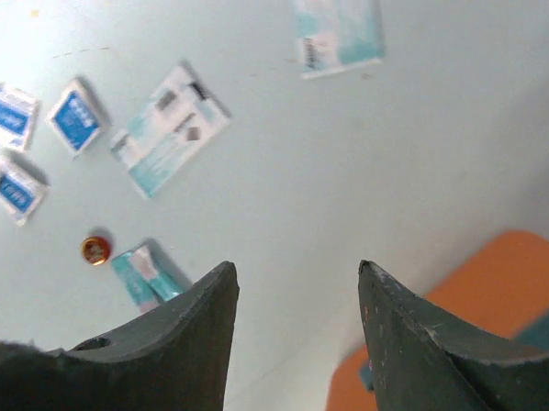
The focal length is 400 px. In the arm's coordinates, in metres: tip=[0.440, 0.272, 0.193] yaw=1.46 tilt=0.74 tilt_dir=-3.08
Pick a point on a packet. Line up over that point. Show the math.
Packet: pixel (77, 123)
Spot straight below the gripper: (330, 208)
Offset right in the image: about -0.216 m
Offset up in the image: about 0.070 m
Image right, in the arm's axes = (cos(yaw), sin(yaw)) = (cos(1.46), sin(1.46)) = (0.111, 0.994)
Image up, in the arm's axes = (-sin(yaw), cos(yaw)) = (-0.994, 0.111)
Move = offset right * image right + offset up * image up = -0.216 * (0.111, 0.994) + 0.070 * (-0.994, 0.111) = (-0.094, -0.207) m
Goal = tip + move = (0.440, 0.272) + (-0.094, -0.207) = (0.346, 0.065) m
Length of the move = sqrt((-0.094)^2 + (-0.207)^2) = 0.227 m
Already lined up (within 0.02 m)? 0.227 >= 0.02, so no
